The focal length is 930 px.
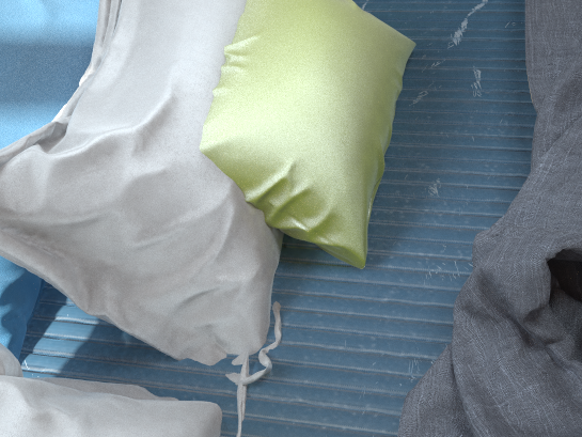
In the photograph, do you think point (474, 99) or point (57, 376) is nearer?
point (57, 376)

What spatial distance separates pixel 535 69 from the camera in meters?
1.39

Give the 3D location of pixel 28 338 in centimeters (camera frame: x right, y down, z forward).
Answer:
(-37, 16, 137)

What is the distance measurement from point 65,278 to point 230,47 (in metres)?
0.41

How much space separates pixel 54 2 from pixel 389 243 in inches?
27.7

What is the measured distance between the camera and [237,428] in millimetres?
1223

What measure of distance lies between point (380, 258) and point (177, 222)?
0.30m

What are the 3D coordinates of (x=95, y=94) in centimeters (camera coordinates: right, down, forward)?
(-28, -17, 132)

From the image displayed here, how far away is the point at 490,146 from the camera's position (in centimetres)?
145

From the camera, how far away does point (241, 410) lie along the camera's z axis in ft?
4.06

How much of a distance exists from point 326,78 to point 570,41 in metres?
0.40

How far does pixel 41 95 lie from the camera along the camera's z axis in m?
1.46

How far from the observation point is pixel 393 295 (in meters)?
1.31

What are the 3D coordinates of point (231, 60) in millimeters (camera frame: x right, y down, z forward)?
(-89, -231, 1362)

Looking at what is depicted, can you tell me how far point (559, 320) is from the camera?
1.09m

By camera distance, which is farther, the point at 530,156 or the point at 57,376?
the point at 530,156

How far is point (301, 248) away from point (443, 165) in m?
0.26

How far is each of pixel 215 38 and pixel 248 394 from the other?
51 centimetres

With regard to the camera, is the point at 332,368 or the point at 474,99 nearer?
the point at 332,368

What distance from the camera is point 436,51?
5.29ft

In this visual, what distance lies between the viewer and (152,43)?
4.50 ft

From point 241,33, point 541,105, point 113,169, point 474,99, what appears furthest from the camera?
point 474,99

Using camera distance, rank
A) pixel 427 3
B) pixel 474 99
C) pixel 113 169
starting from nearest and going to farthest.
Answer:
pixel 113 169 < pixel 474 99 < pixel 427 3
